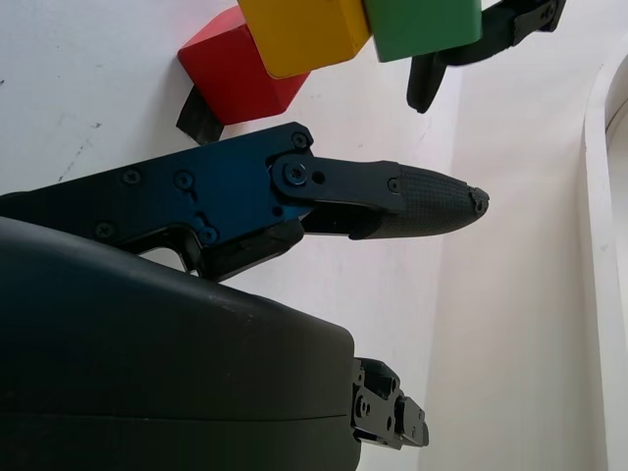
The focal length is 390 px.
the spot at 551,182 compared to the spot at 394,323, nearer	The spot at 394,323.
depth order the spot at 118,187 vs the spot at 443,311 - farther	The spot at 443,311.
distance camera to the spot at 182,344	6.1 cm.
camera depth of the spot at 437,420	66.7 cm.
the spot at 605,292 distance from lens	50.3 cm.
